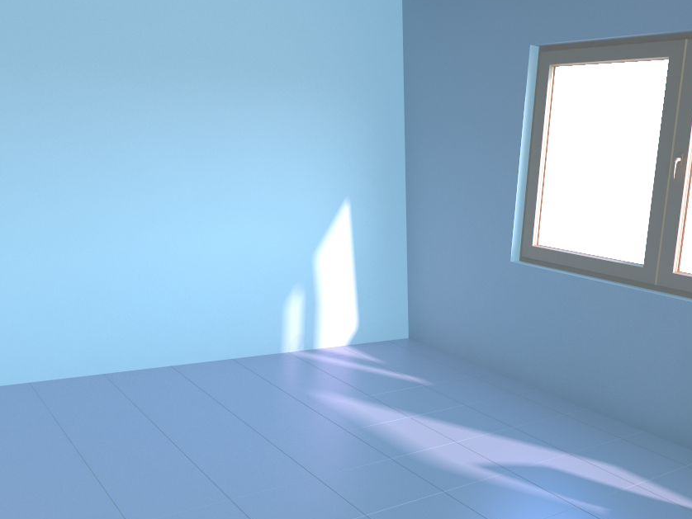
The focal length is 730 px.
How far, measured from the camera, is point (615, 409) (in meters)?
3.84

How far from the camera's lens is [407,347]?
5.02 m

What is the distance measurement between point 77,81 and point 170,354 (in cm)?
162

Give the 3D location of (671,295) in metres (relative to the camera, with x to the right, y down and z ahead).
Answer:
(1.61, 0.18, 3.58)

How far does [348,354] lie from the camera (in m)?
4.79

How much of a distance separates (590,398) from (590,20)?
2026 millimetres

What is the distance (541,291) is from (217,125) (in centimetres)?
215

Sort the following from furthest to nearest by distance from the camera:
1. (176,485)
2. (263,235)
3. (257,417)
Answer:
(263,235) → (257,417) → (176,485)

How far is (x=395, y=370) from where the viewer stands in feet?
14.8

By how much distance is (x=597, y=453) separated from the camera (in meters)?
3.41

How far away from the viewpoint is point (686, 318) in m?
3.48

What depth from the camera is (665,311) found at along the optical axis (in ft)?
11.7

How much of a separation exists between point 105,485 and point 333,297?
2.28 metres

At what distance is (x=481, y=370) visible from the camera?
4.60 metres

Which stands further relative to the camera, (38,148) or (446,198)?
(446,198)

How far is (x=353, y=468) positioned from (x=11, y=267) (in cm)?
209

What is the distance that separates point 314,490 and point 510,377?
1.92m

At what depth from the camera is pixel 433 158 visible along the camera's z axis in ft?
16.2

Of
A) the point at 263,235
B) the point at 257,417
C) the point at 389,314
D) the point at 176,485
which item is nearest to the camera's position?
the point at 176,485

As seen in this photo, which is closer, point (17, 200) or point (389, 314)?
point (17, 200)

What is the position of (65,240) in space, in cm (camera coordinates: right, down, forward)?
(-150, -10, 395)

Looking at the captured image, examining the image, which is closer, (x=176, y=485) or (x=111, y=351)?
(x=176, y=485)

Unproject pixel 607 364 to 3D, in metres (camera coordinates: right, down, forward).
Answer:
(1.39, 0.56, 3.87)
